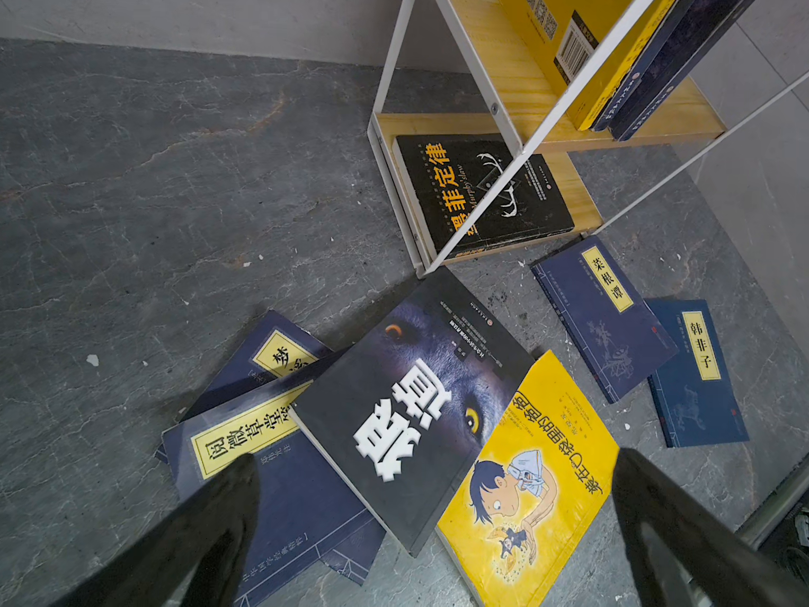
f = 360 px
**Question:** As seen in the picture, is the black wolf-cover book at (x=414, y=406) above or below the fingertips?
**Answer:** above

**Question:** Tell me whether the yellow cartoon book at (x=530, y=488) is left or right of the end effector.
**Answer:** right

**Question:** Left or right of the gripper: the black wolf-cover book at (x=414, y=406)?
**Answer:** left

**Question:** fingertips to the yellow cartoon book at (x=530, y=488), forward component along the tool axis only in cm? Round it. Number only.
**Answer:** 16

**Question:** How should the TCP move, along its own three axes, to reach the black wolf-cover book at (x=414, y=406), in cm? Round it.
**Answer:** 2 left, then 15 down, then 17 forward

